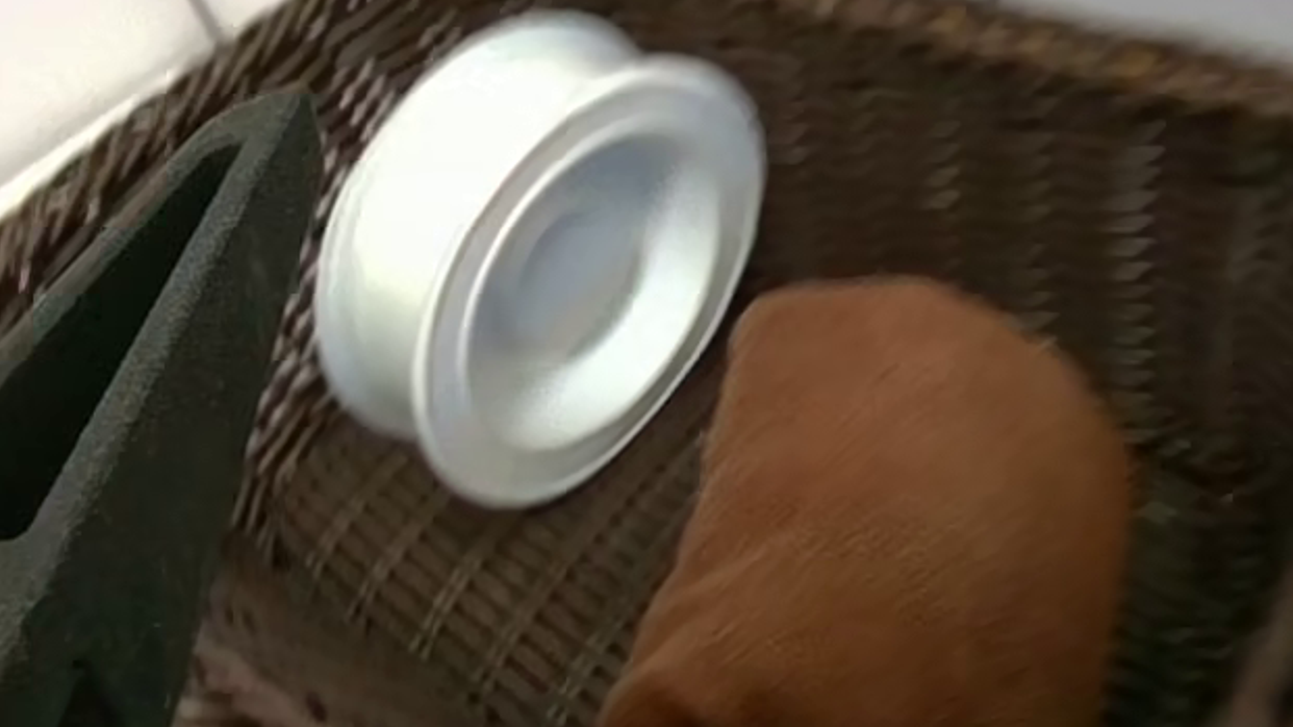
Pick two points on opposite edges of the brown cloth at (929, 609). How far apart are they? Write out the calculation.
Real size ≈ 7.8 cm
Endpoints: (675, 562), (1111, 643)
Size in pixels = √((1111 - 675)² + (643 - 562)²) = 443 px
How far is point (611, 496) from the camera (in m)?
0.33
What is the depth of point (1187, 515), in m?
0.28
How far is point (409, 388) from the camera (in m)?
0.28
